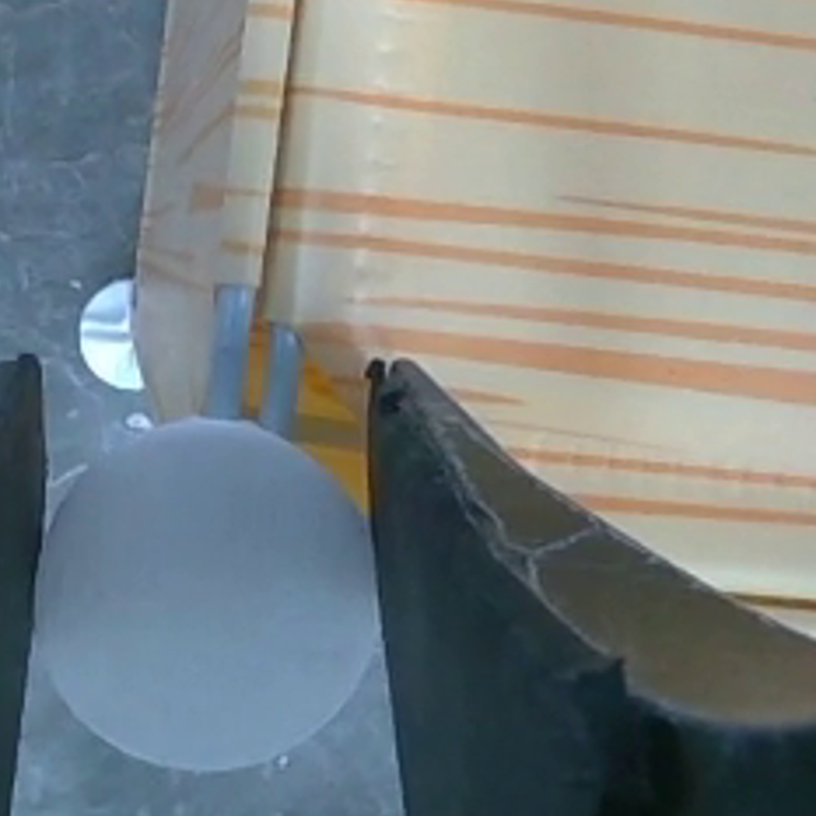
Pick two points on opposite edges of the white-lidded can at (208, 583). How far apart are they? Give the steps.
Real span ≈ 3.7 cm
Endpoints: (208, 418), (208, 772)
Apparent span = 772 − 418 = 354 px
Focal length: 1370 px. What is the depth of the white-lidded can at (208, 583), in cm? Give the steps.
Distance = focal length × real span / apparent span = 1370 × 3.7 / 354 = 14.3 cm
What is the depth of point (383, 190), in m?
0.14
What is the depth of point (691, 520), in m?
0.14
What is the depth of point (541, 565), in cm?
9.1
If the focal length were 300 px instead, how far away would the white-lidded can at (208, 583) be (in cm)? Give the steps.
Distance = focal length × real span / apparent span = 300 × 3.7 / 354 = 3.1 cm
